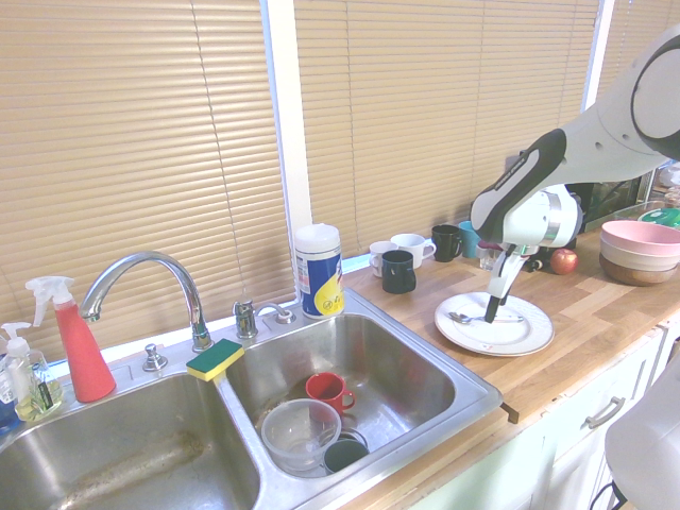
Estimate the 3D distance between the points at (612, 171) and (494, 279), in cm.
32.9
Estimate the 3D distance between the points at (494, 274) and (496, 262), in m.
0.023
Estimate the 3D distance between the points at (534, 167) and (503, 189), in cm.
8.2
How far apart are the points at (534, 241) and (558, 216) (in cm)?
5.5
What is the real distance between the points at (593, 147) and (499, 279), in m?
0.342
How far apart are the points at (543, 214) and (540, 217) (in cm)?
0.7
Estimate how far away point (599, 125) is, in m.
0.505
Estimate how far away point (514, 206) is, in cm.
65.5
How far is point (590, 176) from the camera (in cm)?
54.8
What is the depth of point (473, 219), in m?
0.738
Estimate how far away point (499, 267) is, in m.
0.804
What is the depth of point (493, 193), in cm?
69.0
